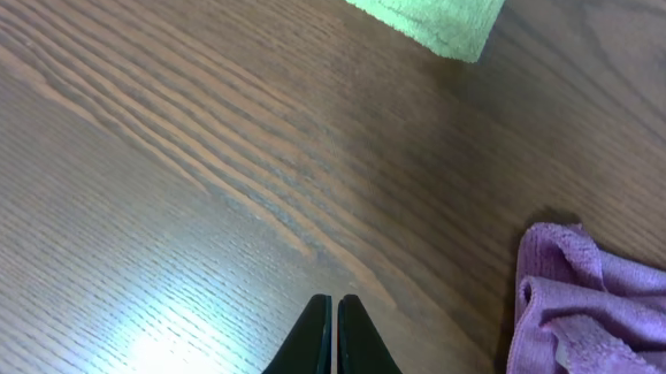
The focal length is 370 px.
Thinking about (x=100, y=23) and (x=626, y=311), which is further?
(x=100, y=23)

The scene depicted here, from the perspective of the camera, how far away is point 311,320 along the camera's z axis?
77mm

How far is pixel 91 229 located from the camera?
0.735 ft

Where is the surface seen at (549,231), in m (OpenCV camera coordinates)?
(0.134, 0.028, 0.231)

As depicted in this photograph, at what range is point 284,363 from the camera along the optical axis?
0.199 feet

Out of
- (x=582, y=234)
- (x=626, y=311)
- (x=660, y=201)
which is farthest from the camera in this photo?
(x=660, y=201)

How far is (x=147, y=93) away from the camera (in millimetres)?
235

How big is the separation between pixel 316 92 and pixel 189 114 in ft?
0.271

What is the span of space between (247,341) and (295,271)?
50mm

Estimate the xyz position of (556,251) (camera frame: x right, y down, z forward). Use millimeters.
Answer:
(138, 40, 230)

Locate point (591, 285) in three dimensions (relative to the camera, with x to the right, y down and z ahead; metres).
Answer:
(0.156, 0.059, 0.223)

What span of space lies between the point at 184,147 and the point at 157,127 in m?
0.022

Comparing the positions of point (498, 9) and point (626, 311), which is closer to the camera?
point (626, 311)

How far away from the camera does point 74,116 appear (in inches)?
9.07

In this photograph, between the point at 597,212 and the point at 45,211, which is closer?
the point at 45,211

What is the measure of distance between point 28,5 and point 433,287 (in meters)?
0.315

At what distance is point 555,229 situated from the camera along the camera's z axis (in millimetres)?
230

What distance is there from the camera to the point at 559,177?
25.1 centimetres

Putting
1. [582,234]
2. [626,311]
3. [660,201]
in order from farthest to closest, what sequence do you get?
[660,201]
[582,234]
[626,311]

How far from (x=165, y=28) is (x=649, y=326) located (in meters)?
0.342

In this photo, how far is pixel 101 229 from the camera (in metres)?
0.225

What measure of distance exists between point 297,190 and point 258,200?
25mm

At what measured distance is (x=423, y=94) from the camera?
25.0cm
